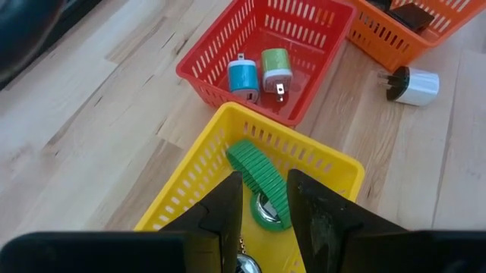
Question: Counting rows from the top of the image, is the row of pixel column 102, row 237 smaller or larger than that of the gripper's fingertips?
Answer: larger

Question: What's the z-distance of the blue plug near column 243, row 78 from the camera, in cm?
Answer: approximately 23.3 cm

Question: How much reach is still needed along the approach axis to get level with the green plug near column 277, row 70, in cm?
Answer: approximately 14.8 cm

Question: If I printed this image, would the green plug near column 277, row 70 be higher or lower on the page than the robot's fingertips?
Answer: higher

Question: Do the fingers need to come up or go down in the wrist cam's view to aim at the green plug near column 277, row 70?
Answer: up

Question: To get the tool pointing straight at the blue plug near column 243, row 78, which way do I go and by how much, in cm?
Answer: left by 1.2 cm, up by 3.0 cm

